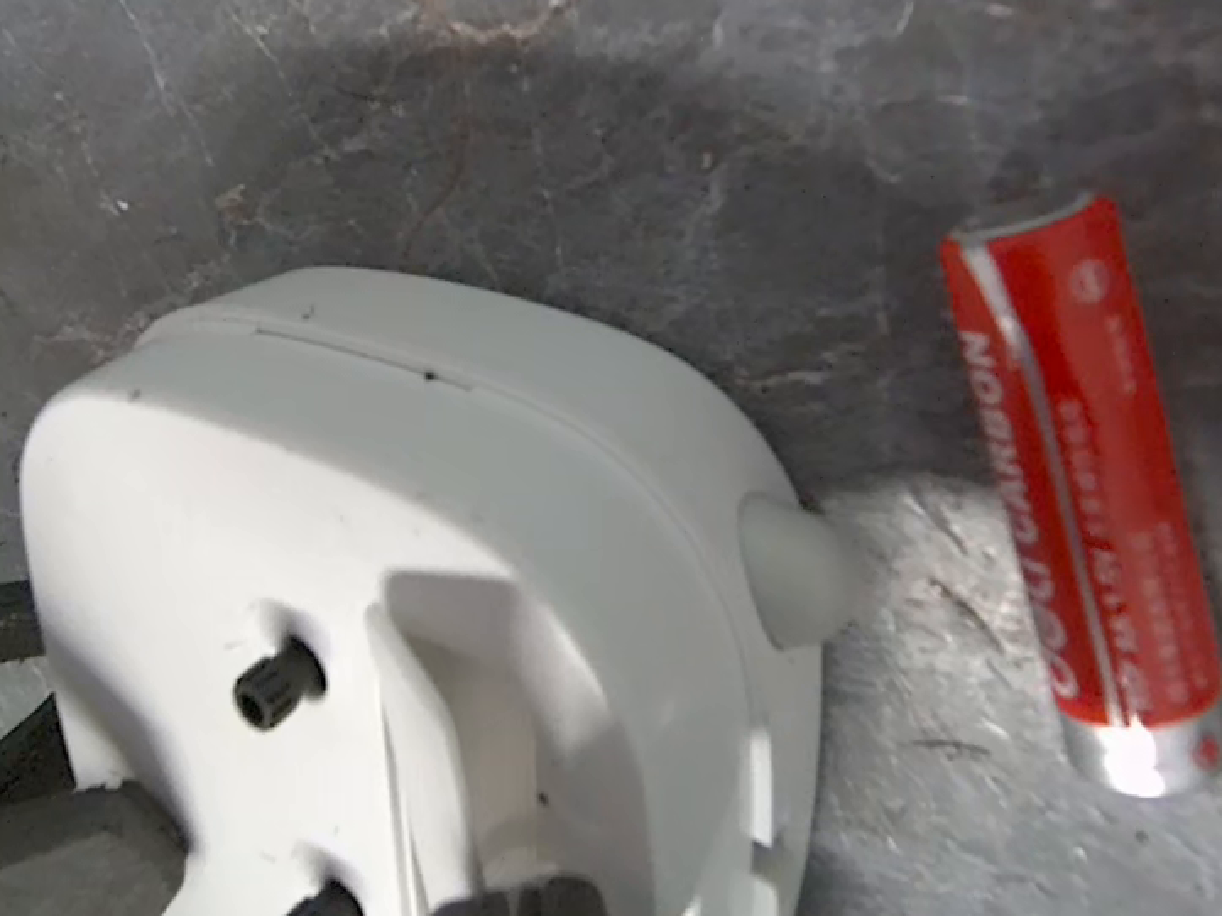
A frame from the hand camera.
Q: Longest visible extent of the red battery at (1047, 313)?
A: 0.048 m
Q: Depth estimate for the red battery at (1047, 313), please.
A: 0.089 m
